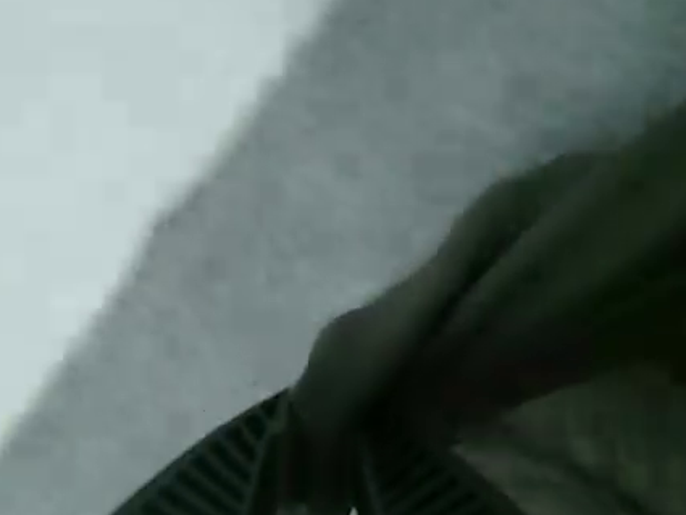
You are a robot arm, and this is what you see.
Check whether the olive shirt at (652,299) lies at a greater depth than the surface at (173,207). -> nope
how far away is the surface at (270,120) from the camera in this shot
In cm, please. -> about 34.1cm
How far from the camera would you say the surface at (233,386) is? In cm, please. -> about 31.8cm
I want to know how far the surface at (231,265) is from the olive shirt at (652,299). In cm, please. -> about 19.1cm
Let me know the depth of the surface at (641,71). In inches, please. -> about 9.3in
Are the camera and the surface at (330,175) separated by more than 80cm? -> nope
